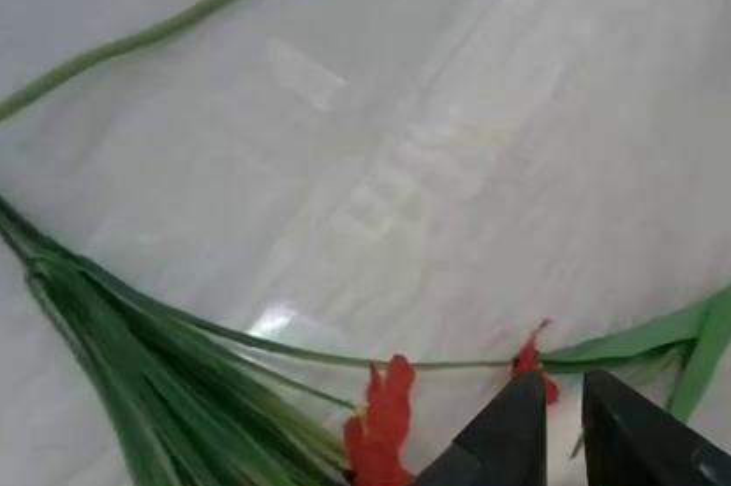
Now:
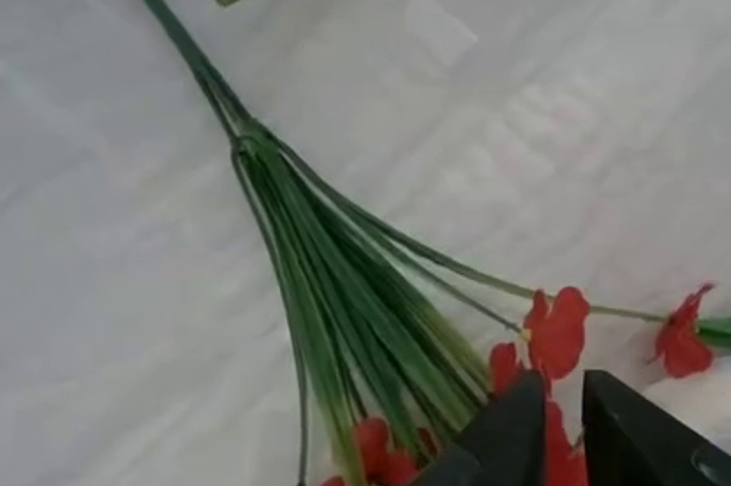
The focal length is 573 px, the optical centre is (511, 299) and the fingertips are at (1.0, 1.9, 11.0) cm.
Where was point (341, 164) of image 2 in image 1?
[161, 267]
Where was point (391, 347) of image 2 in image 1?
[226, 451]
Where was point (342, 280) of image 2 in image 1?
[163, 391]
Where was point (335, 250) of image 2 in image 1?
[153, 359]
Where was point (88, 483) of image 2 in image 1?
out of view
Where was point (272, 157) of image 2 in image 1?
[70, 274]
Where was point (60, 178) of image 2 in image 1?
out of view
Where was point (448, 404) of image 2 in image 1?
out of view
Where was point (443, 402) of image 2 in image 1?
out of view
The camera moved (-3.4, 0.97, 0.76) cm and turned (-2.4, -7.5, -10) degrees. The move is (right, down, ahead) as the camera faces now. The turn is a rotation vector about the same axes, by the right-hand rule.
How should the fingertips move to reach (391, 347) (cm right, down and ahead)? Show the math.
In image 1: (226, 451)
Lens distortion: small
With the camera's turn undone = (226, 451) rotated by (2.4, 7.5, 10) degrees = (298, 376)
Disparity in x = 298 − 391 = -93 px
Pixels from centre = 298 − 511 = -213 px
Depth = (focal length × move right − pixels from centre × move ahead) / disparity = (573 × (-3.4) − (-213) × 0.76) / (-93) = (-1948.2 − (-161.88)) / (-93) = -1786.32 / (-93) = 19.2 cm
Right of the camera = (x − centre x) × depth / focal length = (391 − 511) × 19.2 / 573 = -4.0 cm
Down from the camera = (y − centre y) × depth / focal length = (347 − 299) × 19.2 / 573 = 1.6 cm
From the fingertips = (right, down, depth) − fingertips = (-4.0, 1.6, 19.2) − (1.0, 1.9, 11.0) = (-5.0, -0.3, 8.2) cm
Would closing now pinch that exact spot? no
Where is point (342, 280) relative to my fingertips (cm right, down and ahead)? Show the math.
In image 1: (163, 391)
Lens distortion: small
With the camera's turn undone = (163, 391) rotated by (2.4, 7.5, 10) degrees = (252, 310)
Disparity in x = 252 − 342 = -90 px
Pixels from centre = 252 − 511 = -259 px
Depth = (focal length × move right − pixels from centre × move ahead) / disparity = (573 × (-3.4) − (-259) × 0.76) / (-90) = (-1948.2 − (-196.84)) / (-90) = -1751.36 / (-90) = 19.5 cm
Right of the camera = (x − centre x) × depth / focal length = (342 − 511) × 19.5 / 573 = -5.8 cm
Down from the camera = (y − centre y) × depth / focal length = (280 − 299) × 19.5 / 573 = -0.6 cm
From the fingertips = (right, down, depth) − fingertips = (-5.8, -0.6, 19.5) − (1.0, 1.9, 11.0) = (-6.8, -2.5, 8.5) cm
Would closing now pinch that exact spot? no
